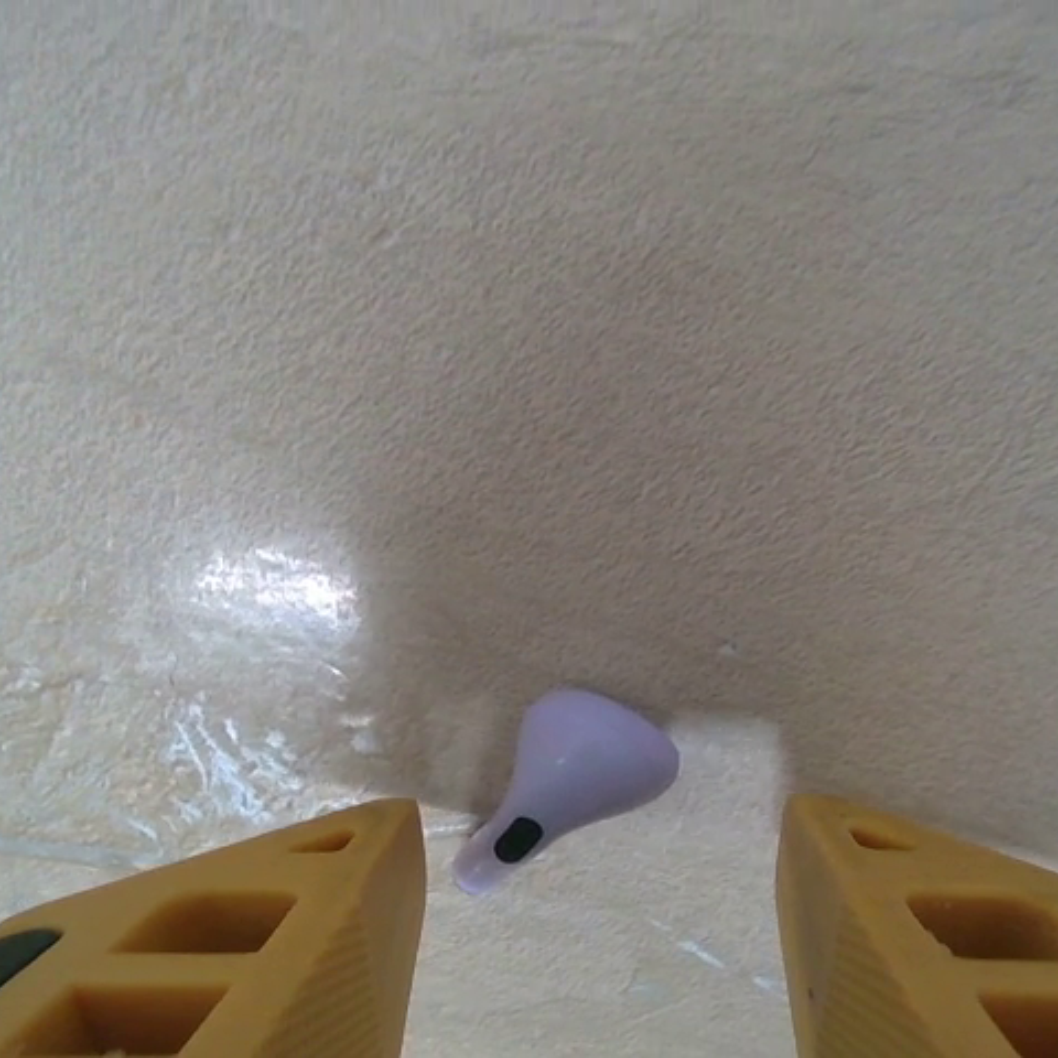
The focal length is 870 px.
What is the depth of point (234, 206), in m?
0.078
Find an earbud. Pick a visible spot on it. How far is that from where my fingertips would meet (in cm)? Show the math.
Where the fingertips would meet: at (602, 836), depth ≈ 9.4 cm
Earbud: at (589, 761), depth ≈ 9.0 cm
Ahead = object depth - fingertip depth = 9.0 - 9.4 = -0.4 cm
Right of the fingertips ≈ -0.1 cm
Down from the fingertips ≈ -0.9 cm
Total distance = sqrt(ahead^2 + right^2 + down^2) = sqrt((-0.4)^2 + (-0.1)^2 + (-0.9)^2) = 1.0 cm
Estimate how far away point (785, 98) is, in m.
0.070
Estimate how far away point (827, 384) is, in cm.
7.9
